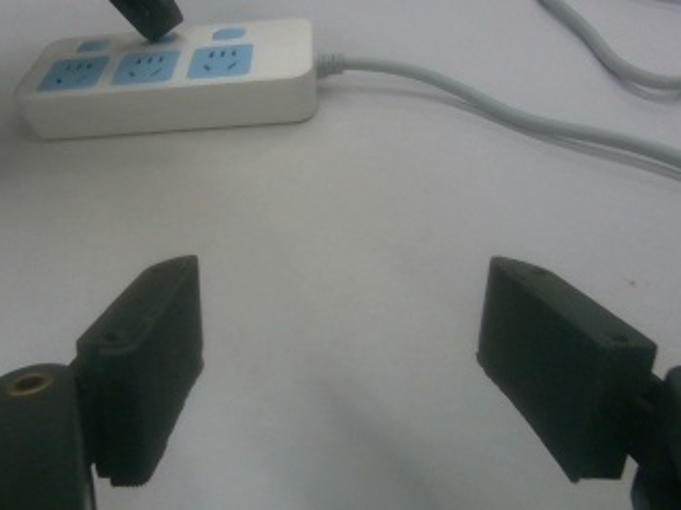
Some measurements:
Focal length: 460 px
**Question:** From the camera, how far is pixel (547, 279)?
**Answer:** 9.0 cm

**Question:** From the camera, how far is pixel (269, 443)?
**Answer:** 15.3 cm

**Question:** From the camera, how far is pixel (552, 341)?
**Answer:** 8.1 cm

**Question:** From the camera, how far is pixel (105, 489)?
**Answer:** 13.8 cm

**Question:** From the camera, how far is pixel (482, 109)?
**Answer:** 26.1 cm

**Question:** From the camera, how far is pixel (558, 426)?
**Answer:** 8.0 cm

